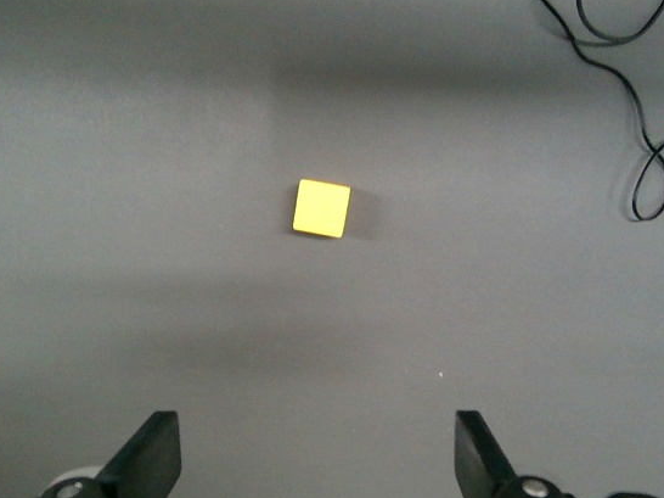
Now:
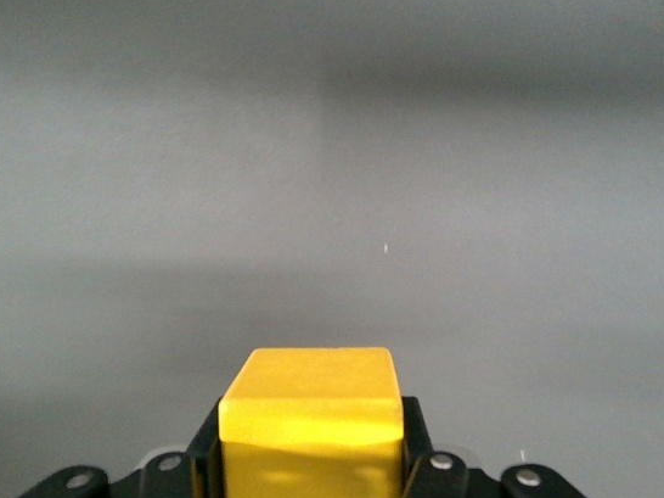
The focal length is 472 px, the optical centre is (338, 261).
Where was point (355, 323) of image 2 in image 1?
[304, 270]
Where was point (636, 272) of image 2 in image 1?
[522, 224]
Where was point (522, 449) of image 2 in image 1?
[440, 369]
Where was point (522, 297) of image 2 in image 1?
[435, 246]
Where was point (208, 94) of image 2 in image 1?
[181, 87]
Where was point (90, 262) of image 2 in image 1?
[87, 225]
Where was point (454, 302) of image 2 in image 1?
[382, 251]
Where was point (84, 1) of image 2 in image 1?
[78, 12]
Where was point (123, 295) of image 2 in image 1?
[115, 252]
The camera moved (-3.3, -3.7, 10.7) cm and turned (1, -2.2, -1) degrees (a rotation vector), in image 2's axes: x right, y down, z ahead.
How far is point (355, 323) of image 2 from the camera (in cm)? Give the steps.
Same point in image 1: (304, 270)
Lens distortion: small
Corrected for the turn = (304, 270) rotated by (-1, 2.2, 1) degrees = (322, 278)
Parallax in y = 278 − 323 = -45 px
Pixels from centre = 278 − 261 = 17 px
Depth = (focal length × move down − pixels from centre × move ahead) ÷ parallax = (472 × (-3.7) − 17 × 10.7) ÷ (-45) = (-1746.4 − 181.9) ÷ (-45) = -1928.3 ÷ (-45) = 42.9 cm
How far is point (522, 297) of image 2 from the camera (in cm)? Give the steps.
Same point in image 1: (435, 246)
Lens distortion: small
Corrected for the turn = (435, 246) rotated by (-1, 2.2, 1) degrees = (454, 256)
Parallax in x = 454 − 522 = -68 px
Pixels from centre = 454 − 338 = 116 px
Depth = (focal length × move right − pixels from centre × move ahead) ÷ parallax = (472 × (-3.3) − 116 × 10.7) ÷ (-68) = (-1557.6 − 1241.2) ÷ (-68) = -2798.8 ÷ (-68) = 41.2 cm
